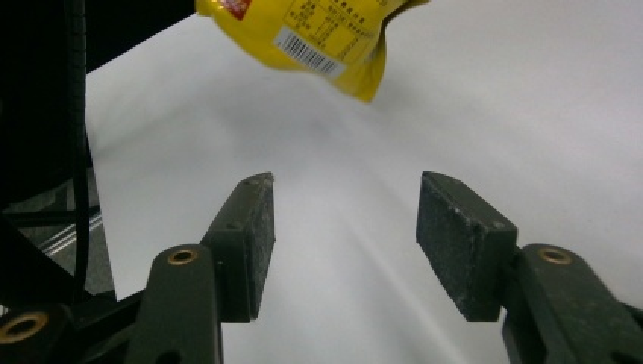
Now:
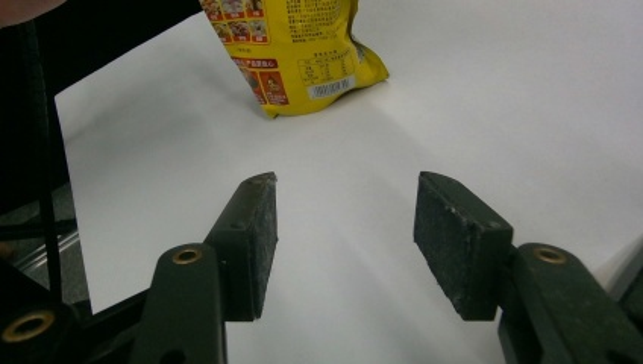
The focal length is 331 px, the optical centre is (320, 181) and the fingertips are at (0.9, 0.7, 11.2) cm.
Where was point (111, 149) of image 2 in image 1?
[134, 136]
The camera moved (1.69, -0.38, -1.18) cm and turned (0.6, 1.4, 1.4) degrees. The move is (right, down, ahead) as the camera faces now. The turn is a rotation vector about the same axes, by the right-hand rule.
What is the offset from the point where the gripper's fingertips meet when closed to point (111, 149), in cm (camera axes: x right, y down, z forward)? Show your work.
Same point in image 1: (134, 136)
Lens distortion: small
Without the rotation = (134, 136) rotated by (-0.6, -1.4, -1.4) degrees = (122, 144)
Shift in x = 122 − 111 = 11 px
Pixels from centre = 122 − 320 = -198 px
Depth = (focal length × move right − pixels from centre × move ahead) / shift = (331 × 1.69 − (-198) × (-1.18)) / 11 = (559.39 − 233.64) / 11 = 325.75 / 11 = 29.6 cm
Right of the camera ≈ -18.9 cm
Down from the camera ≈ -2.9 cm
Offset = (right, down, depth) − fingertips = (-18.9, -2.9, 29.6) − (0.9, 0.7, 11.2) = (-19.8, -3.6, 18.4) cm
Is that point where the fingertips would close? no
